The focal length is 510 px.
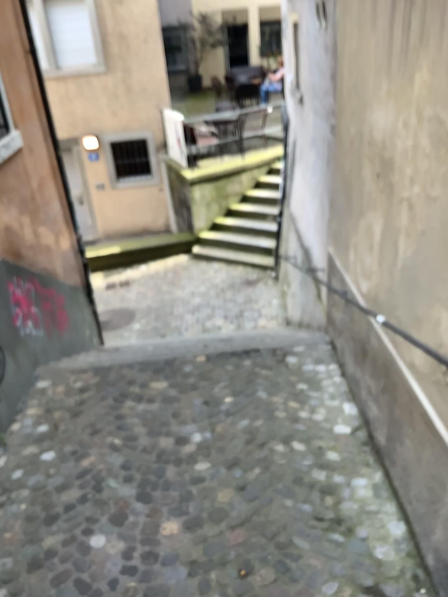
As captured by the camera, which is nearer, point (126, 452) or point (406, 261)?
point (406, 261)

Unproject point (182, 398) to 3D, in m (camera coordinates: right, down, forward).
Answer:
(-0.29, 0.76, 3.60)

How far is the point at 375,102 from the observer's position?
251cm

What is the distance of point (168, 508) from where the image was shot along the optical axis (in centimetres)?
275

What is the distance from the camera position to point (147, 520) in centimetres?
269

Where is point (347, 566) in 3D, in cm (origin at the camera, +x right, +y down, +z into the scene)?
(58, 127, 235)

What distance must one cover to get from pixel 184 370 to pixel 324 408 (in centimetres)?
112

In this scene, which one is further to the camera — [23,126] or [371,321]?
[23,126]

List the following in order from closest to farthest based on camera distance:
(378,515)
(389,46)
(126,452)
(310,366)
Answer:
(389,46) → (378,515) → (126,452) → (310,366)

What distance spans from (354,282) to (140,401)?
5.59 feet

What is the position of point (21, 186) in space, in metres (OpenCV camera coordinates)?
(-1.69, -0.88, 4.25)

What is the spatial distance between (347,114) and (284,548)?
244 cm

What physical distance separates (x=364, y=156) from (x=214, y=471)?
6.50 ft

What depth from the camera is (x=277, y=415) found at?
3.35 meters

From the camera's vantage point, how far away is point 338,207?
141 inches

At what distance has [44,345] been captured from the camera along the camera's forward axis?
4535mm

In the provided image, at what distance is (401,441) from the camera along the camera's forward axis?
2.44m

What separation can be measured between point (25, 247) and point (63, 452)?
5.99 feet

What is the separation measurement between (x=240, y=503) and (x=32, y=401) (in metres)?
1.82

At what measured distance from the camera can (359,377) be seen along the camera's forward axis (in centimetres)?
329

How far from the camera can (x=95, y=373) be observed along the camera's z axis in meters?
3.98

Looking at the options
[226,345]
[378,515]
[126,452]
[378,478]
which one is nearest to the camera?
[378,515]
